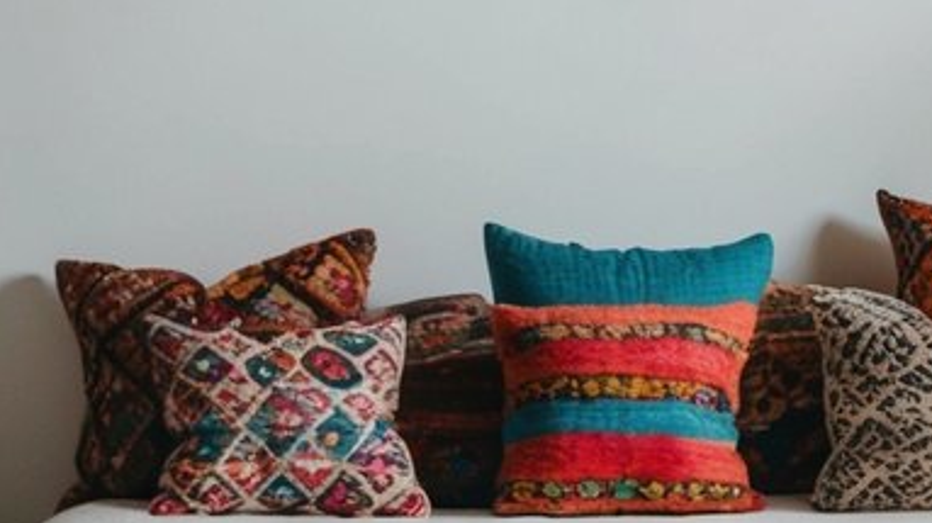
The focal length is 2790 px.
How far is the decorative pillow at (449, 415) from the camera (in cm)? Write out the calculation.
Opposite edges: (435, 297), (466, 510)
Physical size: about 35.8 cm
Apparent size = sqrt((466 - 435)^2 + (510 - 297)^2) = 215 px
Depth = focal length * physical size / apparent size = 2790 * 35.8 / 215 = 464.6 cm
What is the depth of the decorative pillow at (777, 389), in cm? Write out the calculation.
Opposite edges: (772, 284), (789, 496)
Physical size: about 35.7 cm
Apparent size = sqrt((789 - 772)^2 + (496 - 284)^2) = 213 px
Depth = focal length * physical size / apparent size = 2790 * 35.7 / 213 = 467.6 cm
